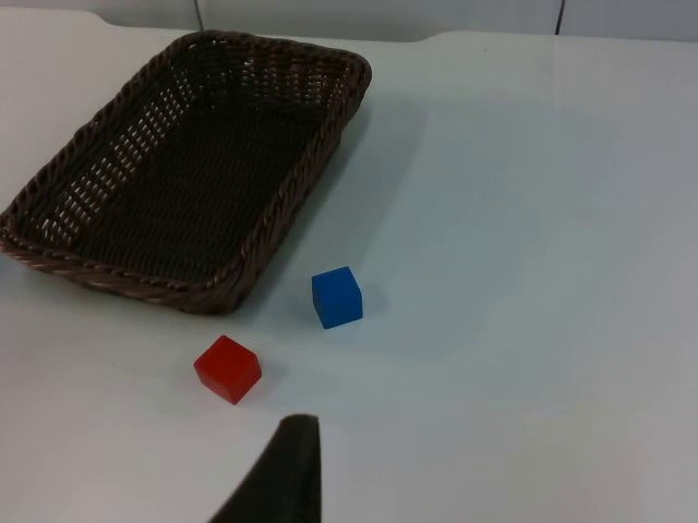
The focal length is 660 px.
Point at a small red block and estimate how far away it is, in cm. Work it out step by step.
Position in the image: (229, 369)
Endpoints: (208, 350), (250, 388)
Span in the image = sqrt((250 - 208)^2 + (388 - 350)^2) = 57 px
Physical span ≈ 3.8 cm
Depth = focal length * physical span / span in the image = 660 * 3.8 / 57 = 44.0 cm
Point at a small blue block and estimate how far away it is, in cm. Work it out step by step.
Position in the image: (338, 304)
Endpoints: (329, 271), (345, 323)
Span in the image = sqrt((345 - 329)^2 + (323 - 271)^2) = 54 px
Physical span ≈ 4.0 cm
Depth = focal length * physical span / span in the image = 660 * 4.0 / 54 = 48.9 cm
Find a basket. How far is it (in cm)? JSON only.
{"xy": [168, 202], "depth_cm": 55.8}
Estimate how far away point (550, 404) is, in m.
0.434
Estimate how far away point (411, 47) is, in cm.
71.4
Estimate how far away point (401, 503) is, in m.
0.395
